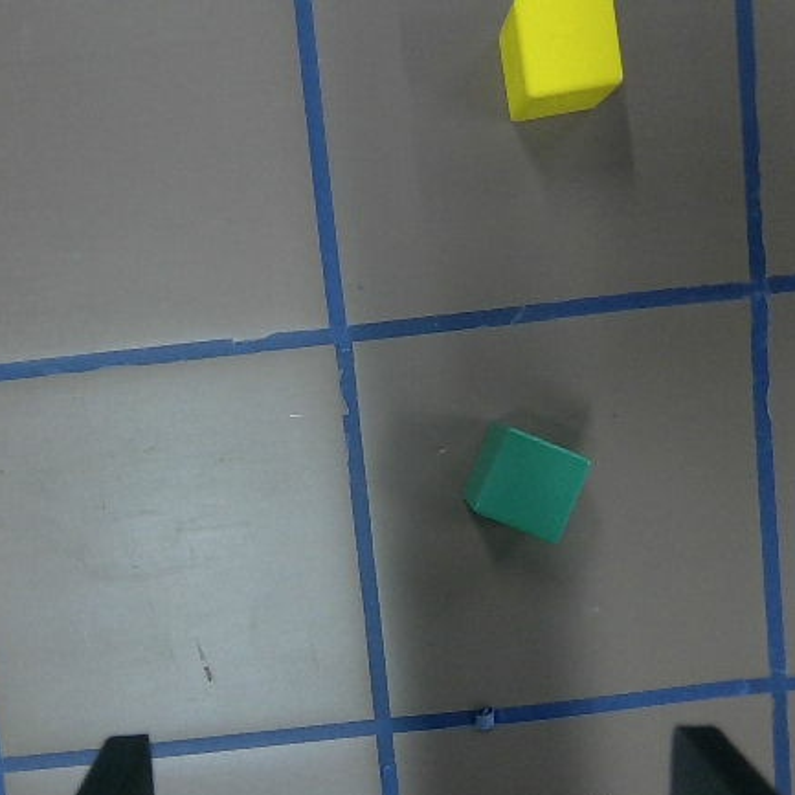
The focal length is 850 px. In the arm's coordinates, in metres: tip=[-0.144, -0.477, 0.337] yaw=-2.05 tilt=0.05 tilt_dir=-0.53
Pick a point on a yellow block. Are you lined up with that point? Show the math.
Yellow block: at (560, 44)
Going straight down, the gripper lands at: (363, 504)
Gap right in the image ~ 0.103 m
Gap up in the image ~ 0.238 m
Image right, in the arm's axes = (cos(yaw), sin(yaw)) = (cos(-2.05), sin(-2.05)) = (-0.461, -0.887)
Image up, in the arm's axes = (-sin(yaw), cos(yaw)) = (0.887, -0.461)
Move = gap right * image right + gap up * image up = 0.103 * (-0.461, -0.887) + 0.238 * (0.887, -0.461) = (0.164, -0.201) m
Goal = tip + move = (-0.144, -0.477) + (0.164, -0.201) = (0.020, -0.678) m
Distance to move = sqrt(0.164**2 + (-0.201)**2) = 0.259 m
Lined up (within 0.02 m)? 0.259 >= 0.02, so no
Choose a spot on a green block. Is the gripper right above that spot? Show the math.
Green block: at (527, 481)
Going straight down, the gripper lands at: (363, 504)
Gap right in the image ~ 0.086 m
Gap up in the image ~ 0.017 m
Image right, in the arm's axes = (cos(yaw), sin(yaw)) = (cos(-2.05), sin(-2.05)) = (-0.461, -0.887)
Image up, in the arm's axes = (-sin(yaw), cos(yaw)) = (0.887, -0.461)
Move = gap right * image right + gap up * image up = 0.086 * (-0.461, -0.887) + 0.017 * (0.887, -0.461) = (-0.025, -0.084) m
Goal = tip + move = (-0.144, -0.477) + (-0.025, -0.084) = (-0.169, -0.561) m
Distance to move = sqrt((-0.025)**2 + (-0.084)**2) = 0.088 m
Lined up (within 0.02 m)? 0.088 >= 0.02, so no
